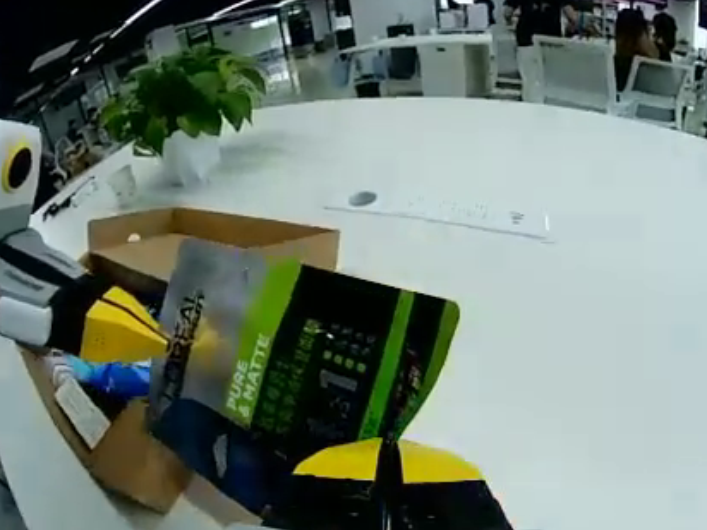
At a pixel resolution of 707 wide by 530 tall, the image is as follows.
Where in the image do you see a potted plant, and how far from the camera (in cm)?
[186,105], 60.2 cm

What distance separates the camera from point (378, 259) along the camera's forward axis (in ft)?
1.294

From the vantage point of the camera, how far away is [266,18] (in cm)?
492.1

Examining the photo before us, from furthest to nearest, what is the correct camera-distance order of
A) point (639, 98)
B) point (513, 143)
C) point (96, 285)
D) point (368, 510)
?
1. point (639, 98)
2. point (513, 143)
3. point (96, 285)
4. point (368, 510)

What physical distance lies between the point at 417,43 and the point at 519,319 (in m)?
3.062

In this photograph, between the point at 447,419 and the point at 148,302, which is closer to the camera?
the point at 447,419

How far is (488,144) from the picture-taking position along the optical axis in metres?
0.597

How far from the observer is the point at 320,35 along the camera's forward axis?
508.4cm

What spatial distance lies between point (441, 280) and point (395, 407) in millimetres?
240

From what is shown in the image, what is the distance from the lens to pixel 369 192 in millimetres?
521

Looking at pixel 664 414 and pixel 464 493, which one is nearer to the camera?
pixel 464 493

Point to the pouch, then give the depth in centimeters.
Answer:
(308, 364), 14.1 centimeters

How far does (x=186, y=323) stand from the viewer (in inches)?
6.83

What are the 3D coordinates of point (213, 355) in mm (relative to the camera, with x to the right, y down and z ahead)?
(-67, 43, 160)

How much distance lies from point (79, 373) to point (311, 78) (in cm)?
526.4

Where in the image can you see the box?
[284, 242]

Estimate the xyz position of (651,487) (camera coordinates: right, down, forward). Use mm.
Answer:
(194, 150, 145)

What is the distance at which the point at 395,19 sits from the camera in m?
4.449

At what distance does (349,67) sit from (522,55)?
277.4 cm

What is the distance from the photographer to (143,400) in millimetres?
195
